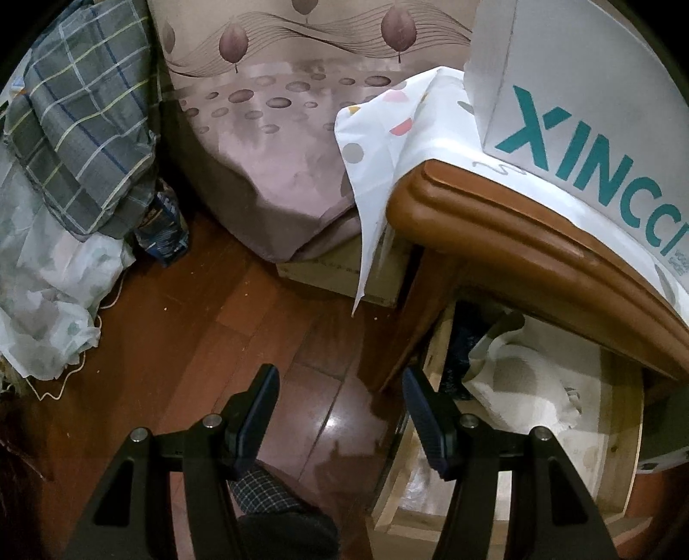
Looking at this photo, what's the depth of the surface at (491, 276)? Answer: approx. 143mm
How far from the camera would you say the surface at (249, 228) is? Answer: approx. 563mm
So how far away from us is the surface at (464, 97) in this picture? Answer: approx. 156mm
